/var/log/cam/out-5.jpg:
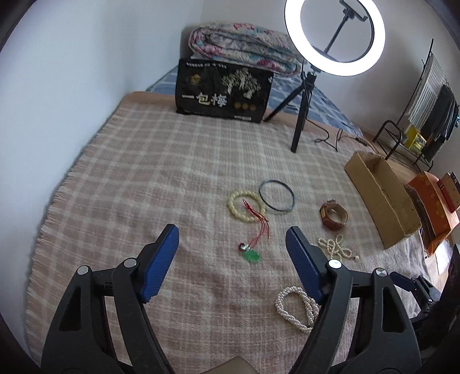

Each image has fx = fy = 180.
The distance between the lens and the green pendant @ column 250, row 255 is 223 millimetres.
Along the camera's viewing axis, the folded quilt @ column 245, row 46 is 829 millimetres out.
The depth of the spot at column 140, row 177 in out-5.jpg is 263 millimetres.
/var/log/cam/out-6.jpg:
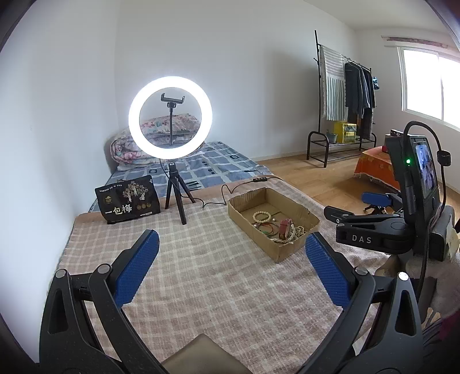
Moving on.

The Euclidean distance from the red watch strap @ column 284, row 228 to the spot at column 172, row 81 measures 507 millimetres.
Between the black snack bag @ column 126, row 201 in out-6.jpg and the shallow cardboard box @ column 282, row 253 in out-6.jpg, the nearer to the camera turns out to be the shallow cardboard box.
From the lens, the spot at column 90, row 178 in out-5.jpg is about 237 millimetres away.
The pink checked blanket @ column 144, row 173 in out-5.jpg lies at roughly 273 millimetres from the camera.
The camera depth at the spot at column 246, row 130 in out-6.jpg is 1922 millimetres.
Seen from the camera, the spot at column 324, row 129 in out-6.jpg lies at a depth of 2032 millimetres.
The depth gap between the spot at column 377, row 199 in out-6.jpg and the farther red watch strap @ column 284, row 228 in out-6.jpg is 236 millimetres.
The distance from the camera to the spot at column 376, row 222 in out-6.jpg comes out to 129 millimetres.
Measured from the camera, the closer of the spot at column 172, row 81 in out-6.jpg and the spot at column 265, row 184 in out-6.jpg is the spot at column 172, row 81 in out-6.jpg.
